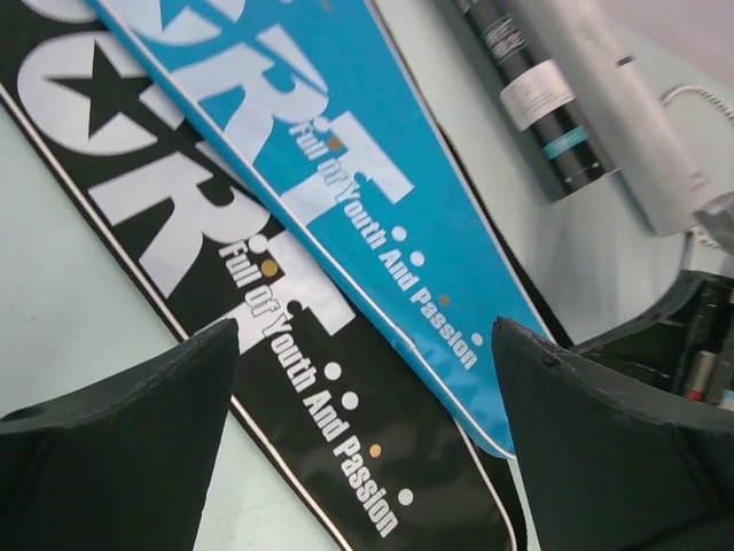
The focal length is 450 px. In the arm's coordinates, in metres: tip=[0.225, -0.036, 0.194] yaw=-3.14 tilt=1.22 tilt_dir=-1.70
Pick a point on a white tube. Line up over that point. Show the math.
White tube: at (669, 184)
Going straight down, the gripper lands at: (280, 379)
Offset right in the image ≈ 0.372 m
Offset up in the image ≈ 0.200 m
Image right, in the arm's axes = (cos(yaw), sin(yaw)) = (cos(-3.14), sin(-3.14)) = (-1.000, -0.002)
Image up, in the arm's axes = (-sin(yaw), cos(yaw)) = (0.002, -1.000)
Move = offset right × image right + offset up × image up = 0.372 × (-1.000, -0.002) + 0.200 × (0.002, -1.000) = (-0.372, -0.201) m
New position = tip + move = (0.225, -0.036) + (-0.372, -0.201) = (-0.147, -0.237) m
Length of the move = √((-0.372)² + (-0.201)²) = 0.423 m
Already lined up (within 0.02 m)? 0.423 ≥ 0.02, so no
